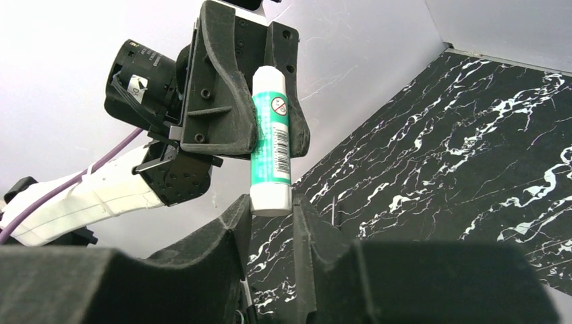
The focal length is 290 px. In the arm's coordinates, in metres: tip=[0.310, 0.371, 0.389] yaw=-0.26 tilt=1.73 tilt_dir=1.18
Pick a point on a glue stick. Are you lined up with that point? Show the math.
Glue stick: at (270, 181)
Spot straight below the gripper: below the picture
Offset right in the picture ≈ 0.011 m
Offset up in the picture ≈ -0.006 m, after correcting for the viewing angle (in raw pixels, the point is above the landing spot)
Picture right, in the arm's axes = (cos(yaw), sin(yaw)) = (cos(-0.26), sin(-0.26)) = (0.966, -0.257)
Picture up, in the arm's axes = (-sin(yaw), cos(yaw)) = (0.257, 0.966)
Move = offset right × picture right + offset up × picture up = 0.011 × (0.966, -0.257) + (-0.006) × (0.257, 0.966) = (0.009, -0.009) m
Goal = tip + move = (0.310, 0.371) + (0.009, -0.009) = (0.319, 0.362) m
Distance to move = √(0.009² + (-0.009)²) = 0.013 m
Lined up (within 0.02 m)? 0.013 < 0.02, so yes
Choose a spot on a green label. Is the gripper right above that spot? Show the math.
Green label: at (270, 154)
Spot straight below the gripper: below the picture
Offset right in the picture ≈ 0.016 m
Offset up in the picture ≈ 0.003 m
Picture right, in the arm's axes = (cos(yaw), sin(yaw)) = (cos(-0.26), sin(-0.26)) = (0.966, -0.257)
Picture up, in the arm's axes = (-sin(yaw), cos(yaw)) = (0.257, 0.966)
Move = offset right × picture right + offset up × picture up = 0.016 × (0.966, -0.257) + 0.003 × (0.257, 0.966) = (0.016, -0.001) m
Goal = tip + move = (0.310, 0.371) + (0.016, -0.001) = (0.326, 0.370) m
Distance to move = √(0.016² + (-0.001)²) = 0.016 m
Lined up (within 0.02 m)? 0.016 < 0.02, so yes
